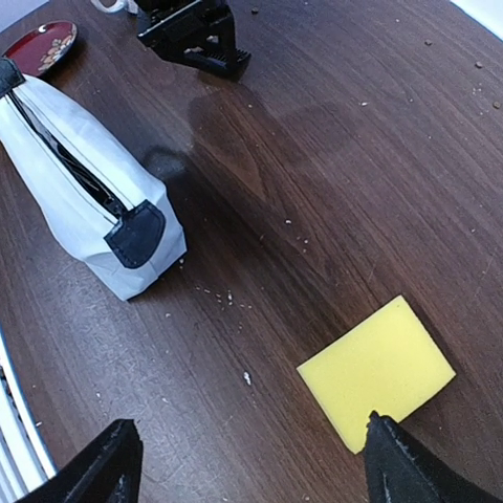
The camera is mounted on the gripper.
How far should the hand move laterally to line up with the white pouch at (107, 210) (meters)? 0.079 m left
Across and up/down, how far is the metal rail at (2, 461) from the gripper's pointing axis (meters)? 0.221 m left / 0.179 m down
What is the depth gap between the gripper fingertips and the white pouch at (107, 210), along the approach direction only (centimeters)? 11.6 cm
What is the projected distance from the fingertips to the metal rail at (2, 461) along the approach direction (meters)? 0.068 m
